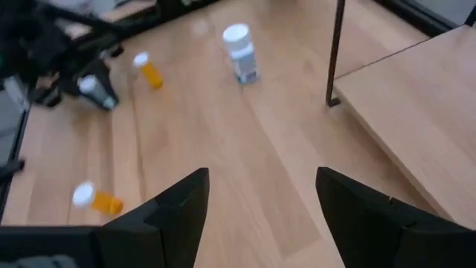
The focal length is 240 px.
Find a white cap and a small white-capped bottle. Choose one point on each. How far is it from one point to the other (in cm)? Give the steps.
White cap: pixel (83, 196), depth ≈ 27.9 cm
Small white-capped bottle: pixel (236, 34), depth ≈ 34.8 cm
Difference in the image plane ≈ 28.0 cm
Depth difference = 34.8 − 27.9 = 6.9 cm
Total distance = √(difference in the image plane² + depth difference²) = √(28.0² + 6.9²) = 28.8 cm
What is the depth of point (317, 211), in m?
0.27
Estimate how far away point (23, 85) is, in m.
0.53
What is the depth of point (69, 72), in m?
0.42
